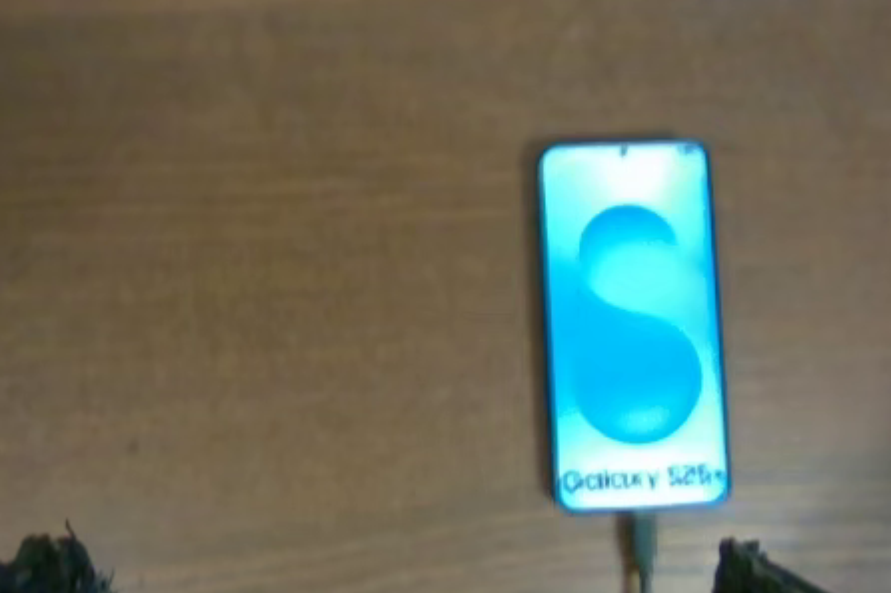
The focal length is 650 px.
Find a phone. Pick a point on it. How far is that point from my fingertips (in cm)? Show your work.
Where the fingertips would meet: at (410, 580), depth ≈ 9.5 cm
Phone: at (626, 198), depth ≈ 27.9 cm
Ahead = object depth − fingertip depth = 27.9 − 9.5 = 18.4 cm
Right of the fingertips ≈ 9.1 cm
Down from the fingertips ≈ -9.9 cm
Distance = √(ahead² + right² + down²) = √(18.4² + 9.1² + (-9.9)²) = 22.8 cm
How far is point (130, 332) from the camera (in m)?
0.279
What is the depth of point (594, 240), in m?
0.278
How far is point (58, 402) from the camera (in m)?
0.277
